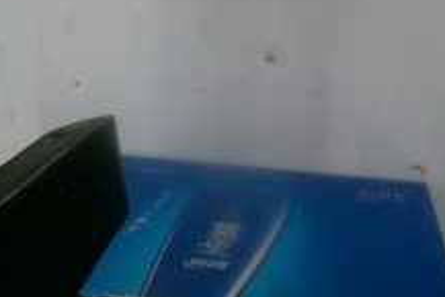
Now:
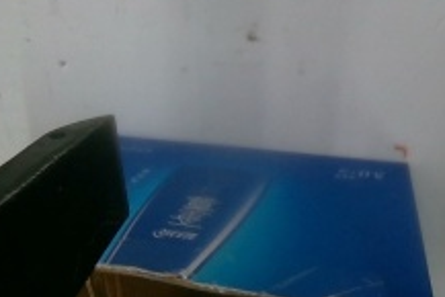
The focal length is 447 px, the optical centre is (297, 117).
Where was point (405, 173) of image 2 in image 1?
[424, 193]
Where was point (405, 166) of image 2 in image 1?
[423, 186]
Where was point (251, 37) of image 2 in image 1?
[269, 58]
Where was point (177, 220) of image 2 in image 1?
[206, 247]
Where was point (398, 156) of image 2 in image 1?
[416, 176]
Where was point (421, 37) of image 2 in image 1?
[440, 59]
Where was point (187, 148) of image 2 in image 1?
[205, 169]
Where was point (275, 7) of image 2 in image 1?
[295, 28]
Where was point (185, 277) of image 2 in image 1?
out of view
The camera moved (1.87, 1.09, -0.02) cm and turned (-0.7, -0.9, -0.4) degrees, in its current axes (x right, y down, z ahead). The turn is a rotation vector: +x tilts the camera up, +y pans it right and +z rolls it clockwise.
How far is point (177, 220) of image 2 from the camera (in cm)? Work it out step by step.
In image 1: (206, 247)
Lens distortion: small
Without the rotation = (206, 247) rotated by (0.7, 0.9, 0.4) degrees = (213, 240)
Disparity in x = 213 − 177 = 36 px
Pixels from centre = 213 − 297 = -84 px
Depth = (focal length × move right − pixels from centre × move ahead) ÷ disparity = (447 × 1.87 − (-84) × (-0.02)) ÷ 36 = (835.89 − 1.68) ÷ 36 = 834.21 ÷ 36 = 23.2 cm
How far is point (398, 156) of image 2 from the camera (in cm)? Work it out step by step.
In image 1: (416, 176)
Lens distortion: small
Without the rotation = (416, 176) rotated by (0.7, 0.9, 0.4) degrees = (423, 172)
Disparity in x = 423 − 398 = 25 px
Pixels from centre = 423 − 297 = 126 px
Depth = (focal length × move right − pixels from centre × move ahead) ÷ disparity = (447 × 1.87 − 126 × (-0.02)) ÷ 25 = (835.89 − (-2.52)) ÷ 25 = 838.41 ÷ 25 = 33.5 cm
